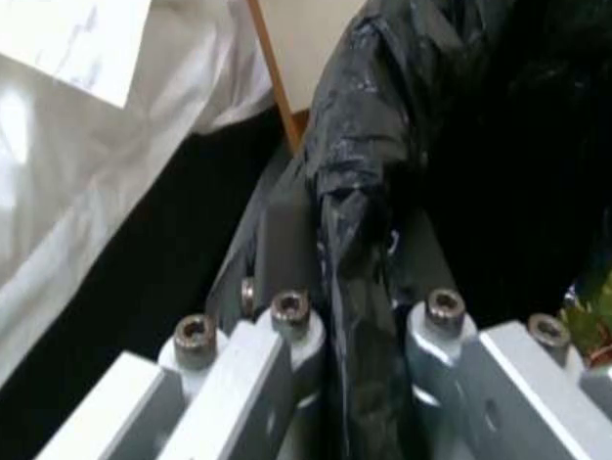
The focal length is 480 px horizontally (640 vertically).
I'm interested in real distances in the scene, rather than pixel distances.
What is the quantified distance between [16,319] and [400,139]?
0.907 ft

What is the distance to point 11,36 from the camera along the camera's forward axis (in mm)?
285

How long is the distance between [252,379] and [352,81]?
0.234 feet

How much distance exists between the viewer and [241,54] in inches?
24.57

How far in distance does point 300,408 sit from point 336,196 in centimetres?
3.7

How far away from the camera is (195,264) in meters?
0.535

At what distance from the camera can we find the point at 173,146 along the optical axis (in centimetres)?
43.1

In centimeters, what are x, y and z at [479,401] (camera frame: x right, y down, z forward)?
(3.0, 2.2, 8.5)

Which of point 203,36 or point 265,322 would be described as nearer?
point 265,322

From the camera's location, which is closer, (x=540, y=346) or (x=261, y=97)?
(x=540, y=346)

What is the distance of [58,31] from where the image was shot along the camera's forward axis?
296 mm

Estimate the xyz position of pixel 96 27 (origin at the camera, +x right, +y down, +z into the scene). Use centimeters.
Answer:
(-13.9, -10.1, 30.5)

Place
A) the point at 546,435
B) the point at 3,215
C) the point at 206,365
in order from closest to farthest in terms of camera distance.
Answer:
the point at 546,435
the point at 206,365
the point at 3,215

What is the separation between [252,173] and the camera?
664 mm

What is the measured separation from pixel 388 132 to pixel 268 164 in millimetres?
590

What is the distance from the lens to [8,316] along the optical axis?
0.288 metres

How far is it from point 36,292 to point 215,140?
31.7 centimetres

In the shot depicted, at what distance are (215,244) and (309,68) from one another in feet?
0.642

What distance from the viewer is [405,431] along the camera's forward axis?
90 mm

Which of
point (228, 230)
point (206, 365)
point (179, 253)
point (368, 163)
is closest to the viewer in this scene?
point (206, 365)

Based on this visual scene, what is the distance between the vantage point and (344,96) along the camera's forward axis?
12.5 centimetres

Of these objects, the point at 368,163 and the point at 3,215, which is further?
the point at 3,215

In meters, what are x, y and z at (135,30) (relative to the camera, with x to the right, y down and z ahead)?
(-0.116, -0.102, 0.314)
